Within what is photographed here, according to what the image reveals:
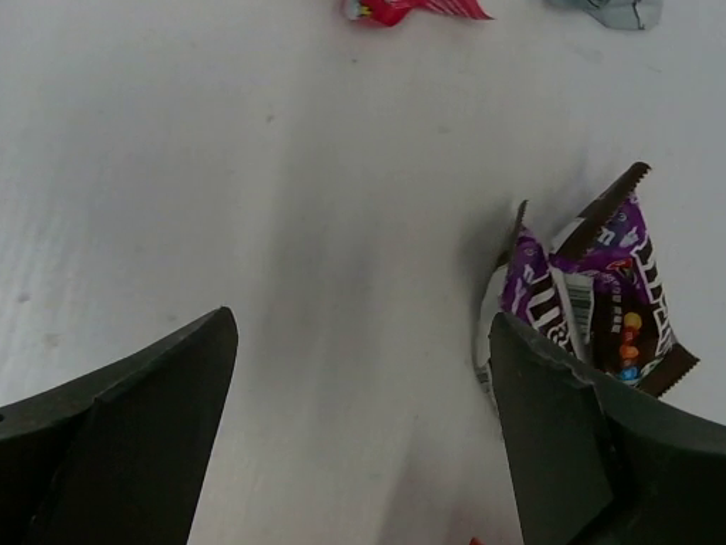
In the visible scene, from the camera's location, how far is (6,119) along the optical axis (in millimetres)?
219

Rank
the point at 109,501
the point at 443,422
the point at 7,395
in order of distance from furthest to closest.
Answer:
the point at 443,422 > the point at 7,395 > the point at 109,501

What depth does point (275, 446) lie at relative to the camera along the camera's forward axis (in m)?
0.251

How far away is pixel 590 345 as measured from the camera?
0.916 ft

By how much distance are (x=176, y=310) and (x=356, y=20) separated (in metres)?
0.152

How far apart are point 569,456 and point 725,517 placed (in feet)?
0.120

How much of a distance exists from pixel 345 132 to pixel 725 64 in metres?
0.232

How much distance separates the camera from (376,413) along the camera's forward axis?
0.262 m

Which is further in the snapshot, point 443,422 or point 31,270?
point 443,422

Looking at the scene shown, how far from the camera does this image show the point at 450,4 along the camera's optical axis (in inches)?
10.07

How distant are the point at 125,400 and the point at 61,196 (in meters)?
0.166

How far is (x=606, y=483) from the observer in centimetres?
7.3

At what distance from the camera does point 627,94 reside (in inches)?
11.48

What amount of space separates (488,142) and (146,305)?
17.5cm

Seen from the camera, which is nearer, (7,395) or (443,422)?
(7,395)

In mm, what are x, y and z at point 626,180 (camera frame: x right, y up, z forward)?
(119, 41, 245)

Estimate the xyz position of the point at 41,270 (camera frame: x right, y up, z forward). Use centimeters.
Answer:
(-12.8, 0.1, 22.4)

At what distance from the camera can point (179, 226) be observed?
0.237 metres

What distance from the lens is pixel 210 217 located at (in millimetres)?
240

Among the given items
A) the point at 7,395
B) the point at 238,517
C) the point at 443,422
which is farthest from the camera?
the point at 443,422

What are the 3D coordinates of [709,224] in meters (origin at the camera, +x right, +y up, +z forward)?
(0.199, 0.027, 0.309)

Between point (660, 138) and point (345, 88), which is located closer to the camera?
point (345, 88)

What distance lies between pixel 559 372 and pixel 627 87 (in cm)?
24.9
